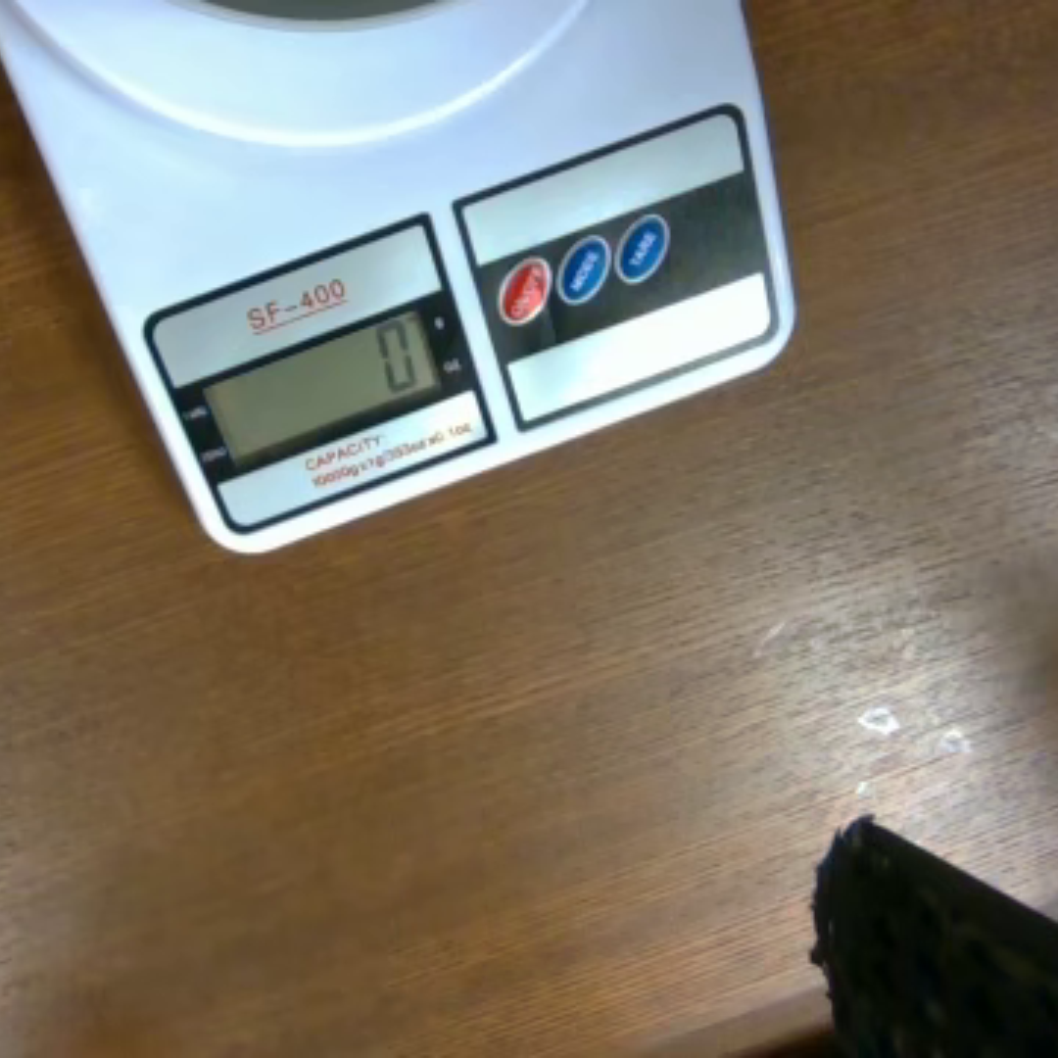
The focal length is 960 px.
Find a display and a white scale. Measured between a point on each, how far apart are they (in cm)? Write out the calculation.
Display: pixel (360, 371), depth ≈ 22.1 cm
White scale: pixel (424, 201), depth ≈ 20.9 cm
Gap across the image ≈ 3.8 cm
Depth gap = 22.1 − 20.9 = 1.2 cm
Distance = √(gap across the image² + depth gap²) = √(3.8² + 1.2²) = 4.0 cm
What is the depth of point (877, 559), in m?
0.27
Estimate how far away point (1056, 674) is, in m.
0.28
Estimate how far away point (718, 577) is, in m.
0.26
